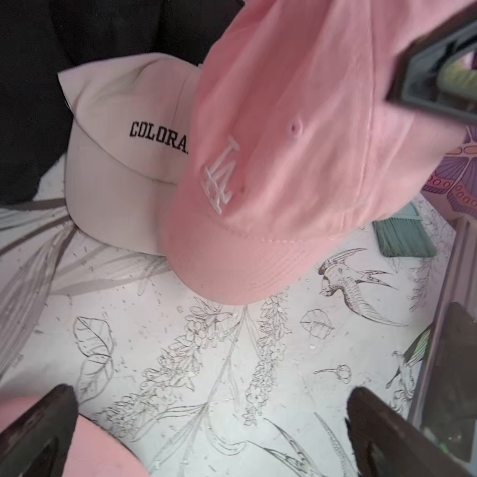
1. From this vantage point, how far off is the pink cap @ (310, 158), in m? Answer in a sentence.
Its depth is about 0.12 m.
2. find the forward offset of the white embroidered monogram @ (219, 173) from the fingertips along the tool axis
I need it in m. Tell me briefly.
The white embroidered monogram @ (219, 173): 0.08 m.
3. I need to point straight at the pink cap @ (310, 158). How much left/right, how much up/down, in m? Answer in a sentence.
Move 0.04 m to the right and 0.06 m up to align with the pink cap @ (310, 158).
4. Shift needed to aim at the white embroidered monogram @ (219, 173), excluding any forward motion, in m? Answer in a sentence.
That's 0.00 m to the right and 0.05 m up.
